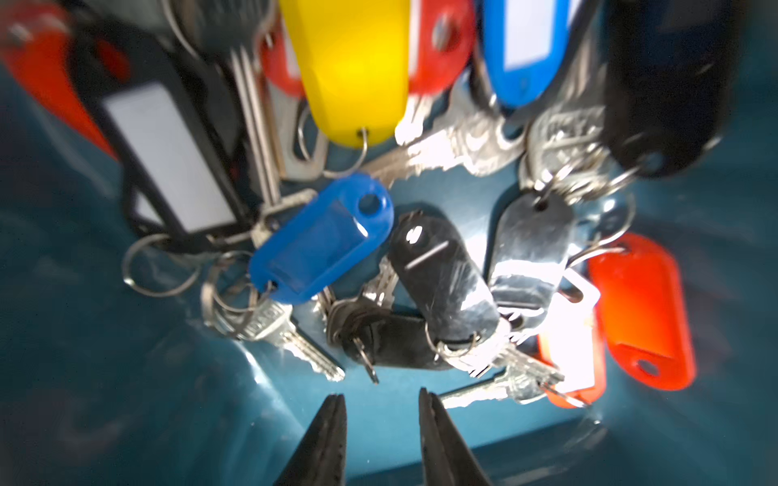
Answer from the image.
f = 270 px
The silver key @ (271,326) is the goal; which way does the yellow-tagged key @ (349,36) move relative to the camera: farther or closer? farther
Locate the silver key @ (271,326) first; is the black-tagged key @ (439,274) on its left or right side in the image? right
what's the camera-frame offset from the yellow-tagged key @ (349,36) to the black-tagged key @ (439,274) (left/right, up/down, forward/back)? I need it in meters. right 0.023 meters, down 0.044 meters, forward 0.033 meters
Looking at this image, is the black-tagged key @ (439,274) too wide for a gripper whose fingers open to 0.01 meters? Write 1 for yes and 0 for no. 1
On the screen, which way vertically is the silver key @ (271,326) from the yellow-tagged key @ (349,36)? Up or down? down
